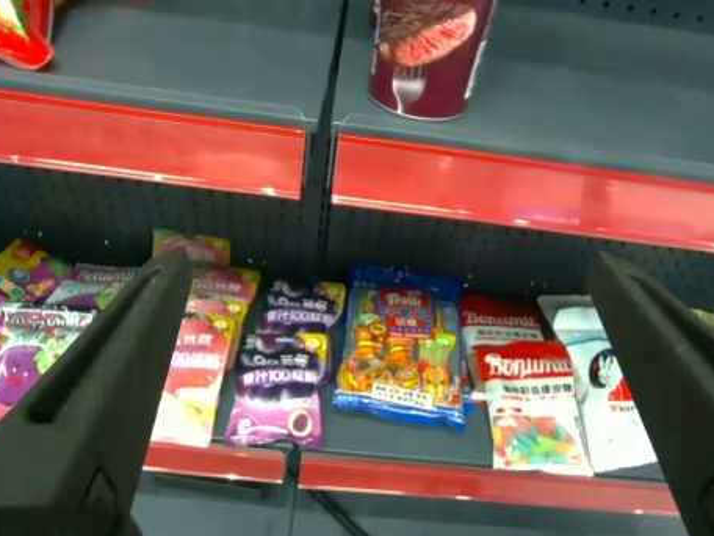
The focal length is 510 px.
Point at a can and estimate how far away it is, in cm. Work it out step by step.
Location: (429, 41)
Endpoints: (374, 49), (478, 62)
Apparent size = √((478 - 374)² + (62 - 49)²) = 105 px
Real size ≈ 6.1 cm
Distance = focal length · real size / apparent size = 510 · 6.1 / 105 = 29.6 cm
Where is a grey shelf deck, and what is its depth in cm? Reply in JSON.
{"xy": [614, 94], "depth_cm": 37.9}
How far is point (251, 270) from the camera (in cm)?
75.1
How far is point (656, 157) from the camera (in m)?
0.306
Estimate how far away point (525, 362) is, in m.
0.668
